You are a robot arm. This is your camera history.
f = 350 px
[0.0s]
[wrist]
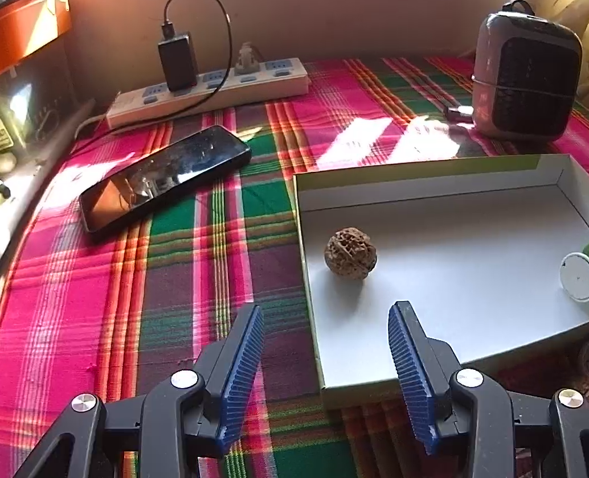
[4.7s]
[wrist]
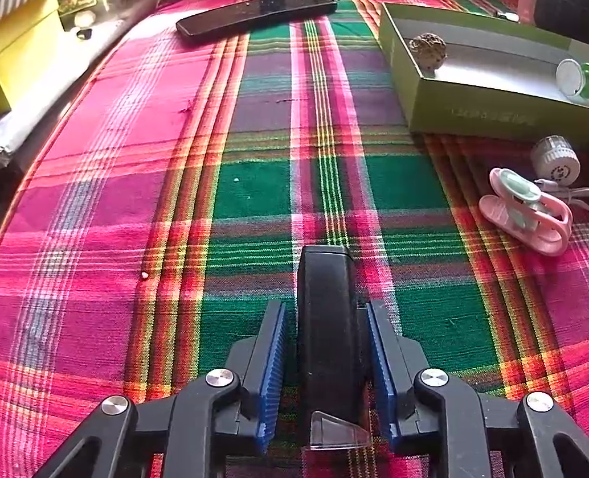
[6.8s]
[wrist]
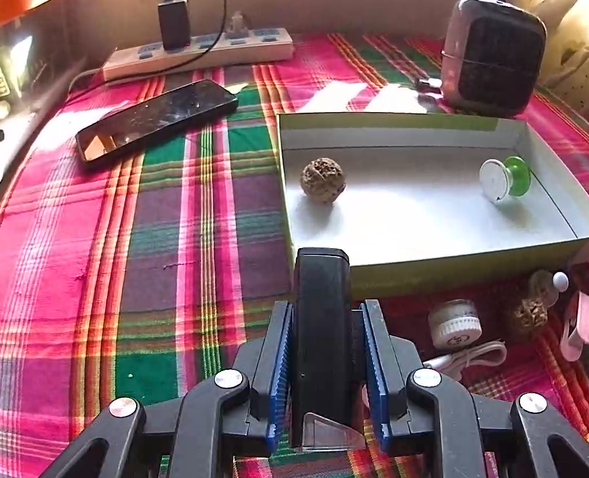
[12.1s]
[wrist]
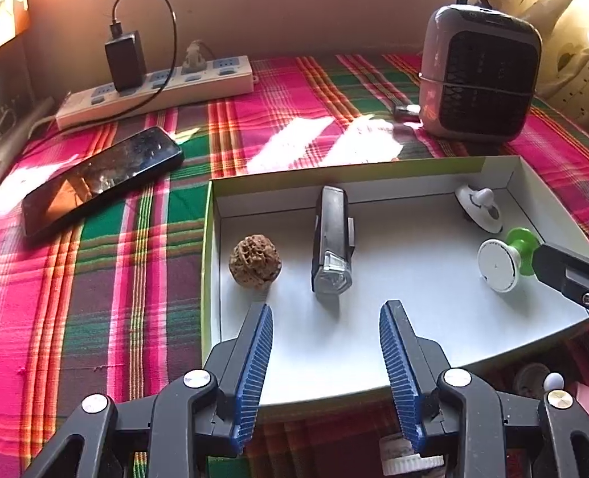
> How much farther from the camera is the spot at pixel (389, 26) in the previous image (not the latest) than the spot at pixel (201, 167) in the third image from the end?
33.4 cm.
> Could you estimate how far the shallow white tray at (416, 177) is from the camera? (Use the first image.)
23.4 cm.
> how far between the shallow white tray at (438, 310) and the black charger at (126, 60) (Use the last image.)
39.7 cm.
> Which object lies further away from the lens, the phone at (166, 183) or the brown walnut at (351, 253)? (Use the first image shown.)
The phone.
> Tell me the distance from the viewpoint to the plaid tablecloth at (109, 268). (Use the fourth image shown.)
21.6 cm.
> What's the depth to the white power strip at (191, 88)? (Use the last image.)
35.8 cm.
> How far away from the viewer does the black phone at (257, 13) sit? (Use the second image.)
28.6 cm.
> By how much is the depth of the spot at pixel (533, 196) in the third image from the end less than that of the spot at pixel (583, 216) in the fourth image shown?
10.9 cm.
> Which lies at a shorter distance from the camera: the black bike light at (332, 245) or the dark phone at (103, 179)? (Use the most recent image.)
The black bike light.
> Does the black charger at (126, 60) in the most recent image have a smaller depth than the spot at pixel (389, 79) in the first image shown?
Yep.
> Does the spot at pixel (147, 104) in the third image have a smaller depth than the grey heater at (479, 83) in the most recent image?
Nope.
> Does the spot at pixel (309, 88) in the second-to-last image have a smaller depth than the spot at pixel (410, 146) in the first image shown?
Nope.
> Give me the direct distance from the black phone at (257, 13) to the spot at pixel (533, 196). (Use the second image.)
29.2 cm.
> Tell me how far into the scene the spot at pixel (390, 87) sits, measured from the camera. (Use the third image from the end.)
21.3 cm.
